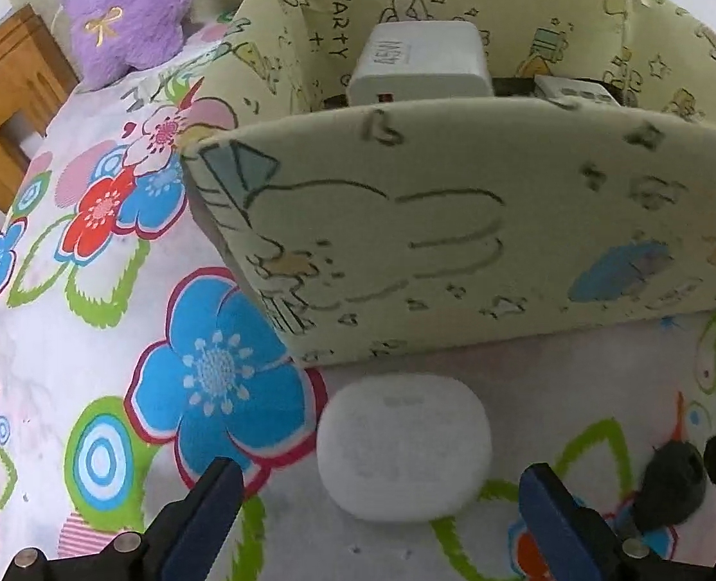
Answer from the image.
Point (211, 146) and point (591, 413): distance? In metres, please. 0.137
Compare the depth of point (591, 413) and point (211, 146). Which is farther? point (591, 413)
Point (91, 461) is how far from the camera? In metres, please. 0.127
Point (160, 544) from point (449, 506), distance? In metres, please. 0.077
